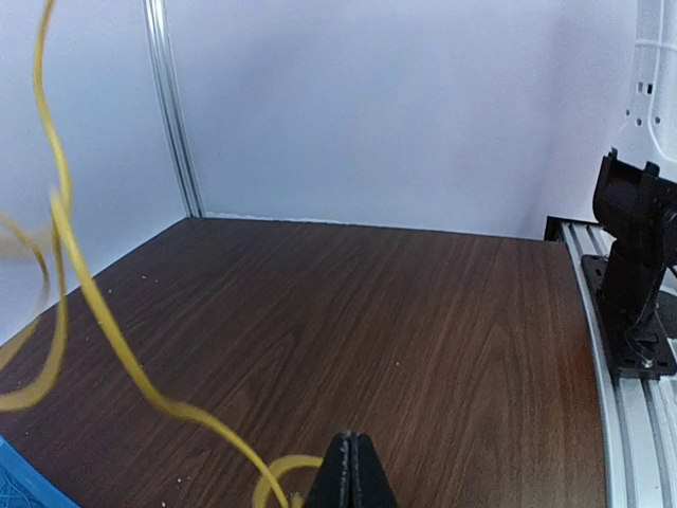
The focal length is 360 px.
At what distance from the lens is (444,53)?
1.400ft

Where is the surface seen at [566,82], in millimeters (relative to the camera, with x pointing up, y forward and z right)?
(249, 380, 299)

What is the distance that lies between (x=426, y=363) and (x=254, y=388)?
14.5cm

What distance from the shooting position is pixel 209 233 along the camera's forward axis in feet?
1.962

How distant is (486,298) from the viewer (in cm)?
35.0

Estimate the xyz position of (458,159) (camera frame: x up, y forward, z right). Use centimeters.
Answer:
(15.7, 49.9, 16.6)

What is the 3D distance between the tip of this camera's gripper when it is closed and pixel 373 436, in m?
0.151

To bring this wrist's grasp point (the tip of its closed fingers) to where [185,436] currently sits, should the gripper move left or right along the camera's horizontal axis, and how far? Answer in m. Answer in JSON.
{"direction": "left", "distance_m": 0.127}

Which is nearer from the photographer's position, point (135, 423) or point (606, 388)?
point (606, 388)

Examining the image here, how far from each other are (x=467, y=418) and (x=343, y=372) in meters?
0.108

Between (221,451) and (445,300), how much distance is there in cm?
25.5

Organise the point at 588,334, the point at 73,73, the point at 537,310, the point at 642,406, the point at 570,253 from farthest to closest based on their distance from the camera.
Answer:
the point at 73,73
the point at 570,253
the point at 537,310
the point at 588,334
the point at 642,406

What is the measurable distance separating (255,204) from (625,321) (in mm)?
639

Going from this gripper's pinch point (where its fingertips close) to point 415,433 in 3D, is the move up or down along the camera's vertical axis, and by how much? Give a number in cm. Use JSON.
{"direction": "down", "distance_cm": 6.4}

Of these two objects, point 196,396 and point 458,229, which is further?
point 458,229

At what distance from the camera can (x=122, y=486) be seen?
192 mm

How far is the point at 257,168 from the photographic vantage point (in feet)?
2.111

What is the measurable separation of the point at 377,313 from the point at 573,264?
0.851ft

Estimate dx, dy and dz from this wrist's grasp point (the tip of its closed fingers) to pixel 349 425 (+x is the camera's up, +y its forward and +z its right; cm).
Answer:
(-6.3, 14.6, 0.1)

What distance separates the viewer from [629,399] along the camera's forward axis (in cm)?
20.5

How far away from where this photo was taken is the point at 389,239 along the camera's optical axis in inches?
19.45

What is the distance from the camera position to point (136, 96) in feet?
1.867

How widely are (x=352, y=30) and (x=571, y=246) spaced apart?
442mm

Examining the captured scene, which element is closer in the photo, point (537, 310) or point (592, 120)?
point (537, 310)

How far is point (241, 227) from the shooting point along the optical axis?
0.602 metres

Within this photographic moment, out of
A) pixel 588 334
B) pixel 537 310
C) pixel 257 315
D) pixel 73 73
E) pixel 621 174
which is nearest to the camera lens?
pixel 621 174

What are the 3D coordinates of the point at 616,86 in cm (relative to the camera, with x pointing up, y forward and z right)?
(24.4, 35.1, 36.9)
